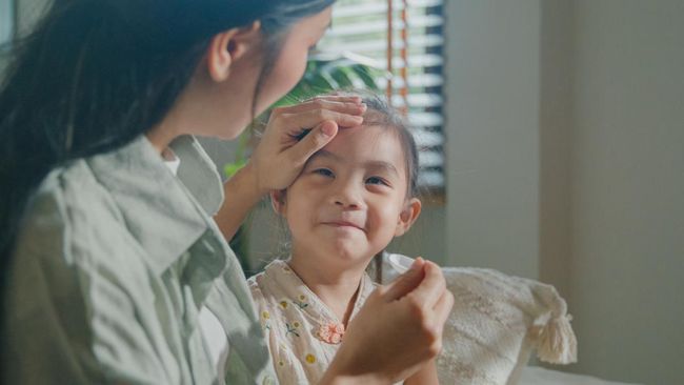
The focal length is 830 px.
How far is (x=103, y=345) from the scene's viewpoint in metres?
0.28

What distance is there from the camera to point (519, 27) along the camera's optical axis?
160 cm

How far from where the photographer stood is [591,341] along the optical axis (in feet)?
5.24

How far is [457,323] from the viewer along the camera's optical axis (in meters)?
1.11

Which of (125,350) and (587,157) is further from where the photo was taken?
(587,157)

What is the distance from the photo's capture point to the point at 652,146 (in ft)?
4.91

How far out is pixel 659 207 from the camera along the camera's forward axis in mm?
1493

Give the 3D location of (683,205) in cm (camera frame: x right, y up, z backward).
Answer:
(60, -2, -147)

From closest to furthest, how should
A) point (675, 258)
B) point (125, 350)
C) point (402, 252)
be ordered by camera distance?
point (125, 350), point (402, 252), point (675, 258)

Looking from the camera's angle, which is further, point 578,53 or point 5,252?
point 578,53

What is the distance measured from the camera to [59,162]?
302 millimetres

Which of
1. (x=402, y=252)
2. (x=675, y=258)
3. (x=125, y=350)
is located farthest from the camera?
(x=675, y=258)

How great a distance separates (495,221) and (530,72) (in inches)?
11.7

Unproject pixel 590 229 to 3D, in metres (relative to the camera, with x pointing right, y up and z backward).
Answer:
(0.48, -0.07, -1.60)

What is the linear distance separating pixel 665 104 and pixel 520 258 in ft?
1.27

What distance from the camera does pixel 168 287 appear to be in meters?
0.34

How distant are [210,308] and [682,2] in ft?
4.18

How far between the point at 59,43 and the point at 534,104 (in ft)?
4.42

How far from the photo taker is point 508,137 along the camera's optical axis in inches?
63.7

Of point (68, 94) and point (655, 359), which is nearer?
point (68, 94)

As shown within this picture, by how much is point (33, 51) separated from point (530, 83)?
1357 mm

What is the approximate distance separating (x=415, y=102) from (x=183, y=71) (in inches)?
54.4

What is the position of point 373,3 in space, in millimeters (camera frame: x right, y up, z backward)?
(61, 373, -1645)
